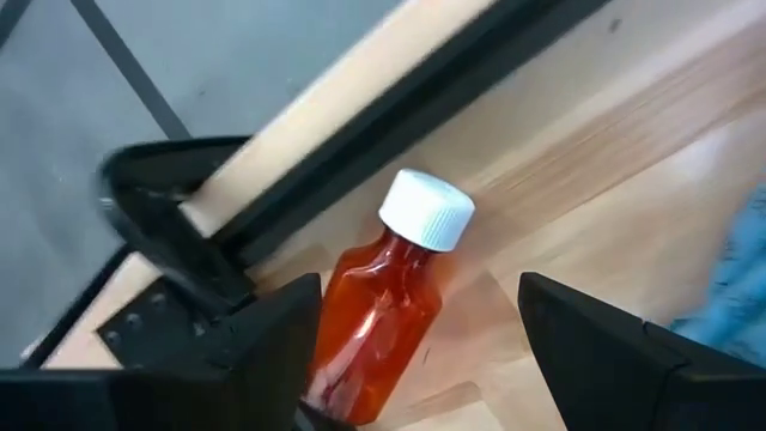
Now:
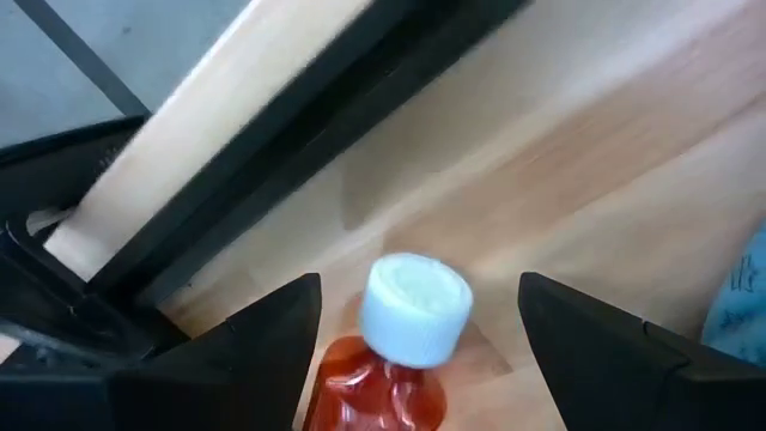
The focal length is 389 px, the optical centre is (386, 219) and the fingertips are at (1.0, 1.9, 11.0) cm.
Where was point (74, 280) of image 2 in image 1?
[198, 237]
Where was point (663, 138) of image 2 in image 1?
[658, 141]
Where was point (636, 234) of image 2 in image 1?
[633, 221]
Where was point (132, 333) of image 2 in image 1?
[233, 282]
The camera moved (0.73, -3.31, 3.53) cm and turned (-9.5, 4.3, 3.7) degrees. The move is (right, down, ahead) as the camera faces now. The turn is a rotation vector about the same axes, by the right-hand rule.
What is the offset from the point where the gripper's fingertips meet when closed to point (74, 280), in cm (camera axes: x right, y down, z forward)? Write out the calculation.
Match in image 1: (198, 237)
Lens distortion: small
Without the rotation = (198, 237) rotated by (9.5, -4.3, -3.7) degrees = (159, 185)
Disparity in y = 185 - 280 = -95 px
Pixels from centre = 185 - 219 = -34 px
Depth = (focal length * move down - pixels from centre * move ahead) / disparity = (389 * (-3.31) - (-34) * 3.53) / (-95) = (-1287.59 - (-120.02)) / (-95) = -1167.57 / (-95) = 12.3 cm
Right of the camera ≈ -10.0 cm
Down from the camera ≈ 2.0 cm
Offset = (right, down, depth) - fingertips = (-10.0, 2.0, 12.3) - (1.0, 1.9, 11.0) = (-11.0, 0.1, 1.3) cm
Between the fingers? no
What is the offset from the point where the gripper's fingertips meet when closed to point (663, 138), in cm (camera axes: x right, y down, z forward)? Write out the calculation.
Match in image 1: (658, 141)
Lens distortion: small
Without the rotation = (658, 141) rotated by (9.5, -4.3, -3.7) degrees = (621, 60)
Disparity in y = 60 - 138 = -78 px
Pixels from centre = 60 - 219 = -159 px
Depth = (focal length * move down - pixels from centre * move ahead) / disparity = (389 * (-3.31) - (-159) * 3.53) / (-78) = (-1287.59 - (-561.27)) / (-78) = -726.32 / (-78) = 9.3 cm
Right of the camera ≈ 6.8 cm
Down from the camera ≈ -2.0 cm
Offset = (right, down, depth) - fingertips = (6.8, -2.0, 9.3) - (1.0, 1.9, 11.0) = (5.8, -3.9, -1.7) cm
Between the fingers? no
